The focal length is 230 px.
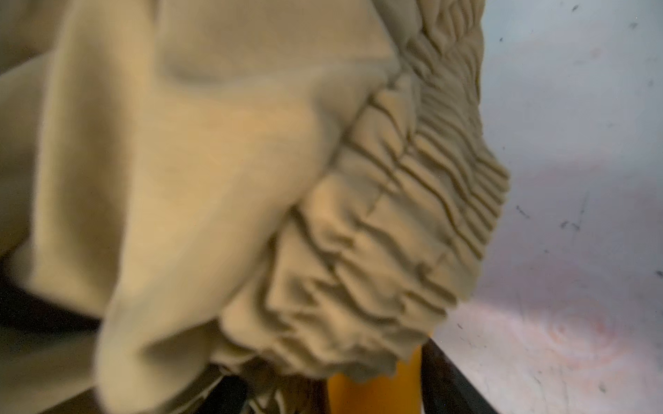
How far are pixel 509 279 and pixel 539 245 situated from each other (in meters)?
0.027

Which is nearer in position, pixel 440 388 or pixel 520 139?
pixel 440 388

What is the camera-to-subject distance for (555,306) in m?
0.133

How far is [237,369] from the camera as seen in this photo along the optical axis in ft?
0.224

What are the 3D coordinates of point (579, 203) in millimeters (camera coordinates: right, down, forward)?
(152, -2, 140)

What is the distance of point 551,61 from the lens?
16.1cm

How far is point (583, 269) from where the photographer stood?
13.3cm

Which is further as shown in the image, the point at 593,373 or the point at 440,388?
the point at 593,373

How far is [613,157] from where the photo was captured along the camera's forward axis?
13.9 centimetres

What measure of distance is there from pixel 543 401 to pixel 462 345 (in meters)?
0.046

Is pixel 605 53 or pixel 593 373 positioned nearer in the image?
pixel 593 373

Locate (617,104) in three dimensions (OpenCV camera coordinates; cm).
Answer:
(17.9, -6.1, 14.4)

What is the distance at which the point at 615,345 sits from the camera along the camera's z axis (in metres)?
0.122

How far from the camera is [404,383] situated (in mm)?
73

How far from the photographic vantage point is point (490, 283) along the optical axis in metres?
0.146

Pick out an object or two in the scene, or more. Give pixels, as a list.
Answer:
- gathered tan waistband (378, 251)

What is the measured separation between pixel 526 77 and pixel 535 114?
27 millimetres
